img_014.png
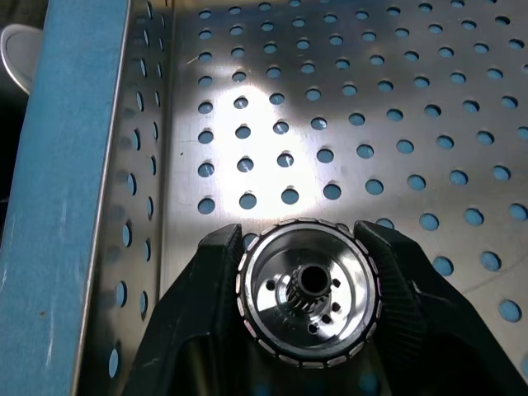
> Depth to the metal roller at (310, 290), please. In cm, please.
7.7 cm
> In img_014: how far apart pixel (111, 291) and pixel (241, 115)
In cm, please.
8.6 cm
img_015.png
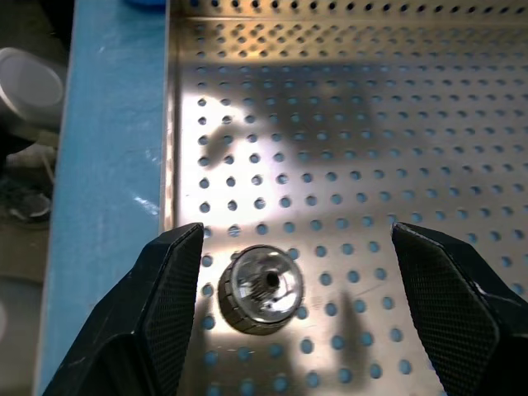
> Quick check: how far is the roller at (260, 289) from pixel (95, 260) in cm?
8.2 cm
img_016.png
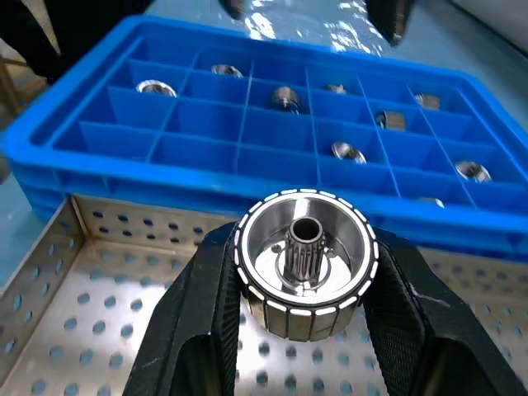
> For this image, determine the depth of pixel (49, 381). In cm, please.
14.4 cm
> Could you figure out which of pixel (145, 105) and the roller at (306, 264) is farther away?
pixel (145, 105)
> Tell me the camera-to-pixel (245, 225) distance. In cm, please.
8.3 cm
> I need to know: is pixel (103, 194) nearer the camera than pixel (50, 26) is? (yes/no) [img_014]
yes
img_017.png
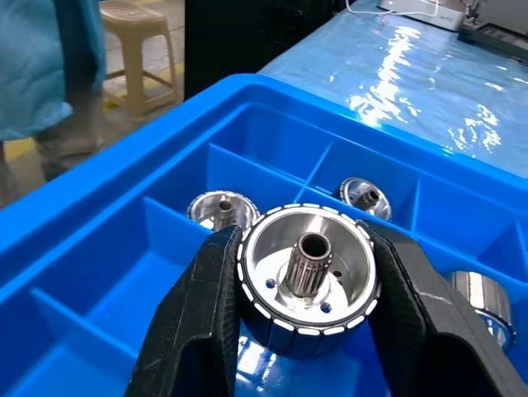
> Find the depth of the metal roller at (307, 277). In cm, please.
7.4 cm
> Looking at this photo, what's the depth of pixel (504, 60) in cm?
63.2 cm
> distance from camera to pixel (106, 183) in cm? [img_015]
17.0 cm
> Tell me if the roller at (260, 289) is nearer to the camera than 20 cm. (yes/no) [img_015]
yes
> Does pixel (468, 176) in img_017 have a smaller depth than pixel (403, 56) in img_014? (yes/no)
no
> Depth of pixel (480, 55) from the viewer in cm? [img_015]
24.6 cm
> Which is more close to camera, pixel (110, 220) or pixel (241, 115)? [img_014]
pixel (110, 220)
